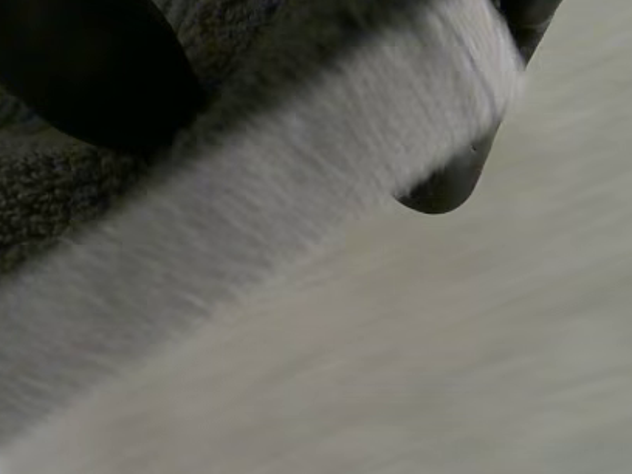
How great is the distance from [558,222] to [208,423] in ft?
1.167

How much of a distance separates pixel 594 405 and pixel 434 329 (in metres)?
0.147

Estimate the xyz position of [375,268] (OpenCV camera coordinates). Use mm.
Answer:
(51, 28, 554)

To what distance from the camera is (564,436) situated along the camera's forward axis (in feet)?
1.829

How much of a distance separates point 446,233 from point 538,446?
0.200m

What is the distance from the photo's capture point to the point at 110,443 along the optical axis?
0.553m

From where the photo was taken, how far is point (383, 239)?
0.553 metres

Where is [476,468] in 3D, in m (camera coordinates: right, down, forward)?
(0.138, 0.201, 0.558)

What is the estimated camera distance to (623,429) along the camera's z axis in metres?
0.557

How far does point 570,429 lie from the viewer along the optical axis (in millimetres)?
557

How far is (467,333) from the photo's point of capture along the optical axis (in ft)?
1.820

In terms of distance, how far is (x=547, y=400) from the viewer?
55.7 cm

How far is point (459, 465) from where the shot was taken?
558 millimetres

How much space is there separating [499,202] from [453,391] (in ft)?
0.557

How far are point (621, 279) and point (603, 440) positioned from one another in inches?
5.46

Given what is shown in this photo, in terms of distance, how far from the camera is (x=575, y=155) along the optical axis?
550 millimetres

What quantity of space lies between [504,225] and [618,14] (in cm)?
20.3

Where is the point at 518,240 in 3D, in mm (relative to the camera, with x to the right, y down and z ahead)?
(173, 3, 552)
